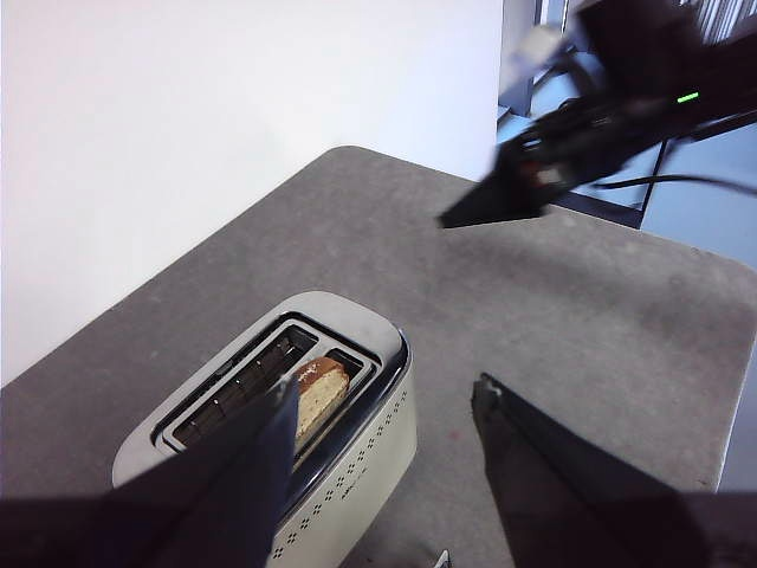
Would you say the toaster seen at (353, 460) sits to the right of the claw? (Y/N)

N

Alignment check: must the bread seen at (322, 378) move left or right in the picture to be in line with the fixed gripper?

right

